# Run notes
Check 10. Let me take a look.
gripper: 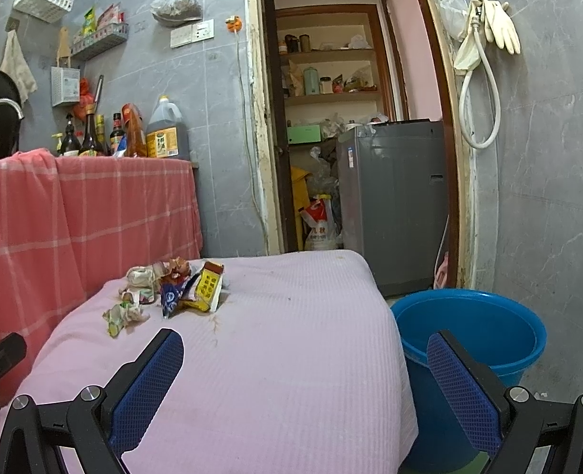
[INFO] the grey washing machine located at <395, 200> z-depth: 128 centimeters
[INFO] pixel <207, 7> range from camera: 81 centimeters
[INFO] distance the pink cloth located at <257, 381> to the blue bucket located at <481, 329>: 46 centimeters
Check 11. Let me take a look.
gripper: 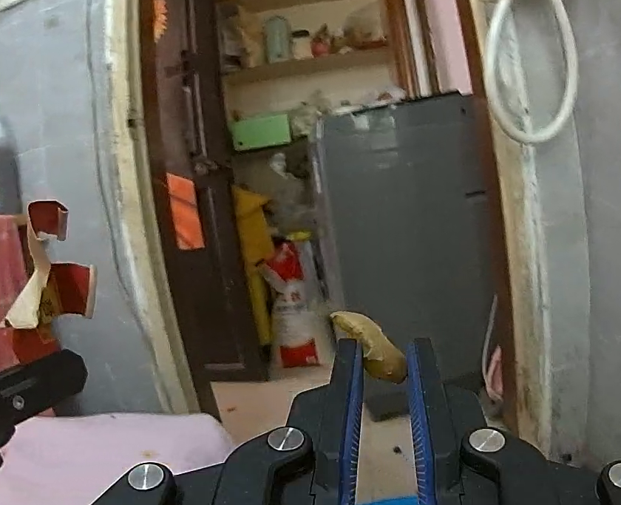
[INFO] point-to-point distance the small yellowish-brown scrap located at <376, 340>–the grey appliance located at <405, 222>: 104 centimeters
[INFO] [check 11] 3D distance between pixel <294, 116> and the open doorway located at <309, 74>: 25 centimeters
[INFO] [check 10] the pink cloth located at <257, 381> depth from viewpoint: 21 centimeters
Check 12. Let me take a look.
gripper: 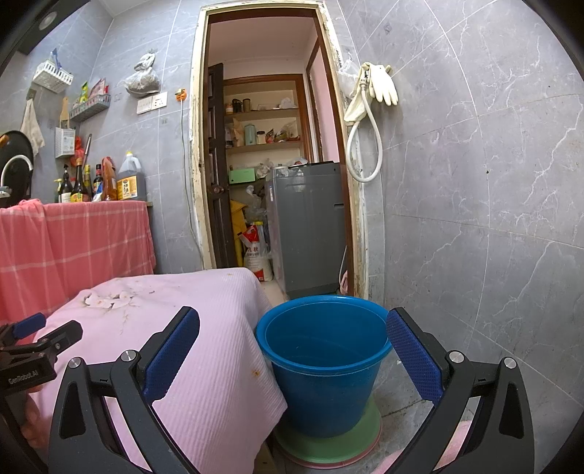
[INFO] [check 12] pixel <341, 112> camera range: 93 centimeters
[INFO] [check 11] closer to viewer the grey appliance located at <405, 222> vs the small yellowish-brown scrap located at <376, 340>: The small yellowish-brown scrap
